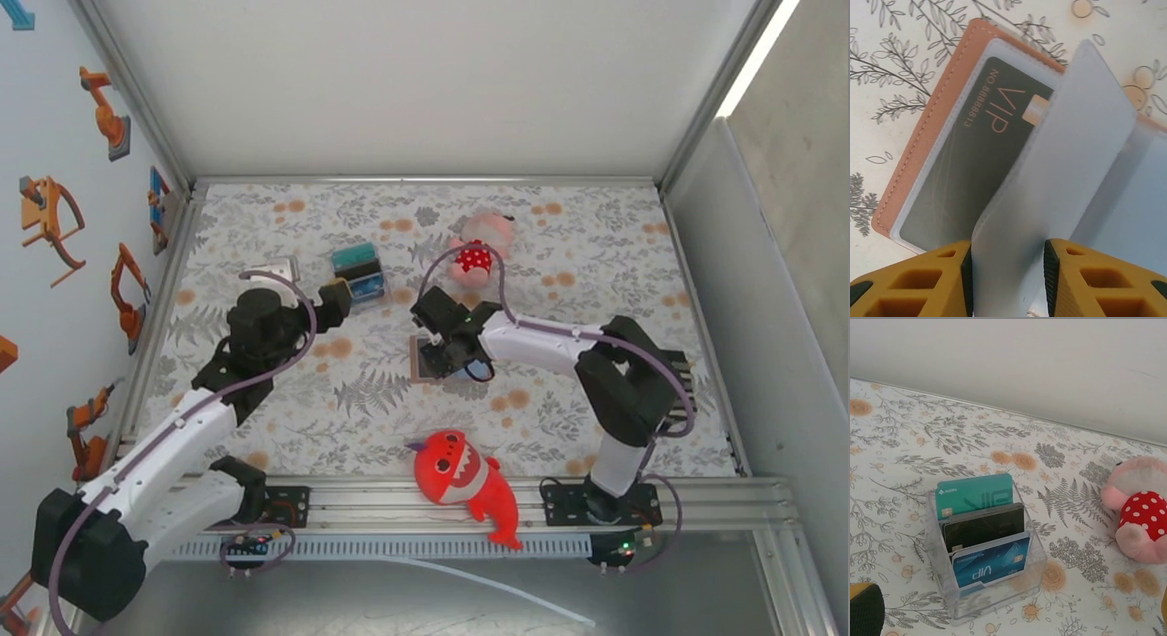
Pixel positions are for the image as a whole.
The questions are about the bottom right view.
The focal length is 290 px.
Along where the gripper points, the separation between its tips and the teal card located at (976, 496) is 20.6 cm.
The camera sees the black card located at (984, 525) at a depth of 29.5 cm.
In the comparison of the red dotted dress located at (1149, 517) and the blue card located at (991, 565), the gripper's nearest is the blue card.
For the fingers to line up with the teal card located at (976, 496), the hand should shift 4.6 cm to the left.
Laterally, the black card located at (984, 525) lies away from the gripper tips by 3.6 cm to the left.
